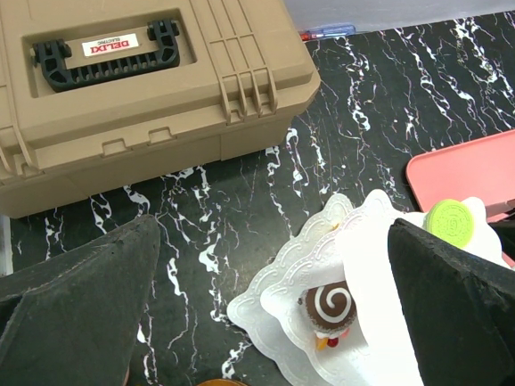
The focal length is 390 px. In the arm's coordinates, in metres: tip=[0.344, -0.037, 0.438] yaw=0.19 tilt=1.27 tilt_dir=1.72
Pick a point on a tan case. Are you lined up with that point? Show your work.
Tan case: at (21, 147)
Spot straight below the gripper: (232, 301)
Error right in the picture: about -0.213 m
Error up in the picture: about 0.122 m
Picture right, in the arm's axes = (cos(yaw), sin(yaw)) = (cos(0.19), sin(0.19)) = (0.982, 0.189)
Picture up, in the arm's axes = (-sin(yaw), cos(yaw)) = (-0.189, 0.982)
Move = error right * picture right + error up * picture up = -0.213 * (0.982, 0.189) + 0.122 * (-0.189, 0.982) = (-0.232, 0.080) m
New position = tip + move = (0.344, -0.037) + (-0.232, 0.080) = (0.112, 0.043) m
Length of the move = sqrt((-0.232)^2 + 0.080^2) = 0.245 m
Lined up (within 0.02 m)? 0.245 >= 0.02, so no
